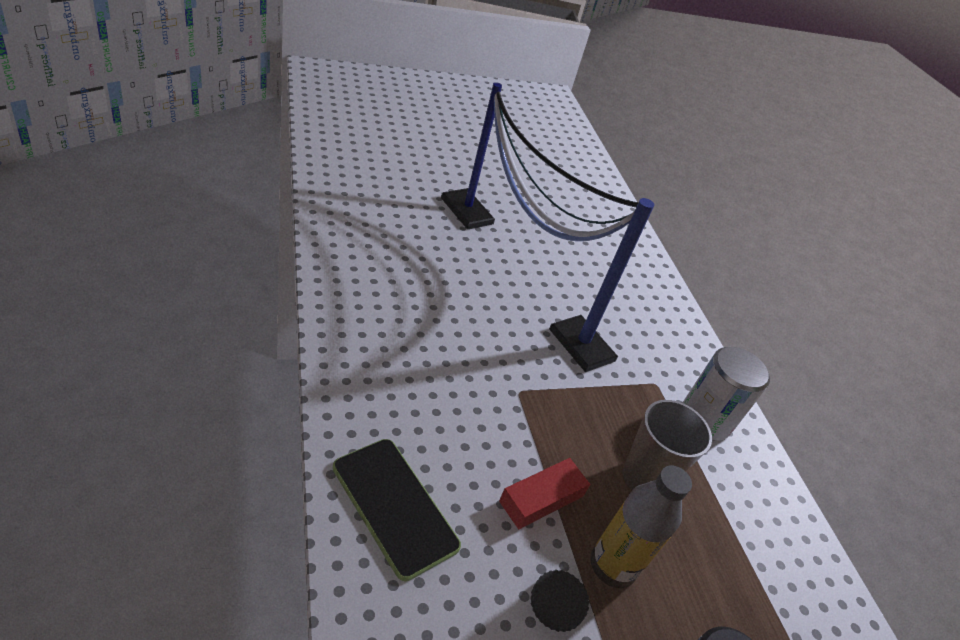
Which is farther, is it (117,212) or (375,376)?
(117,212)

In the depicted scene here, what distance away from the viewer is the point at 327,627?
647 millimetres

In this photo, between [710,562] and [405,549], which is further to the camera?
[710,562]

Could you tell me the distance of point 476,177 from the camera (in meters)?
1.111

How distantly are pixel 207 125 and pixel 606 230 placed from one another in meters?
2.441

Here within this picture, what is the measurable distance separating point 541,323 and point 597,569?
1.237 feet

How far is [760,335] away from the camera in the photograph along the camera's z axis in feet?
8.651

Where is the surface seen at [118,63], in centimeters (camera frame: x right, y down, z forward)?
(-130.3, -92.4, 250.3)

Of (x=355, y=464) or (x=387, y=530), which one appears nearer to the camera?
(x=387, y=530)

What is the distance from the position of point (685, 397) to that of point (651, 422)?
0.167 m

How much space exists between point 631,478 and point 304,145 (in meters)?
0.787

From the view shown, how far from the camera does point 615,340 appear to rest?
101.5cm

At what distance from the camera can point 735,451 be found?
35.85 inches

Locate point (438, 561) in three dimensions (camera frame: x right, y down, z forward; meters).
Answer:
(-0.042, 0.246, 0.708)

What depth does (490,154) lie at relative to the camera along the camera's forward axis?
1314mm

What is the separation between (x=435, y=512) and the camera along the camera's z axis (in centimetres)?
74.5

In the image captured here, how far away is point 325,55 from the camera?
1441 mm
